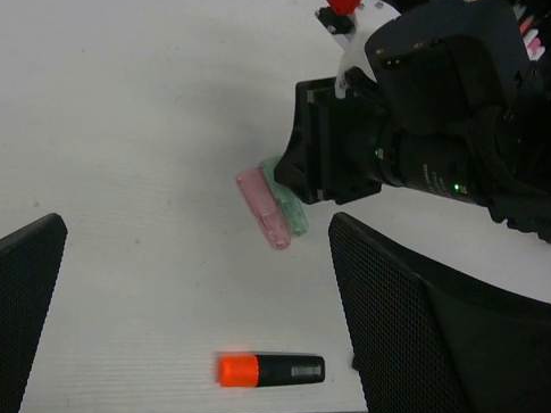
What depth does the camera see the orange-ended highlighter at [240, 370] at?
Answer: Roughly 386 millimetres from the viewpoint.
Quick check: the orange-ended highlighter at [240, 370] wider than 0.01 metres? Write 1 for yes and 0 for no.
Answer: 1
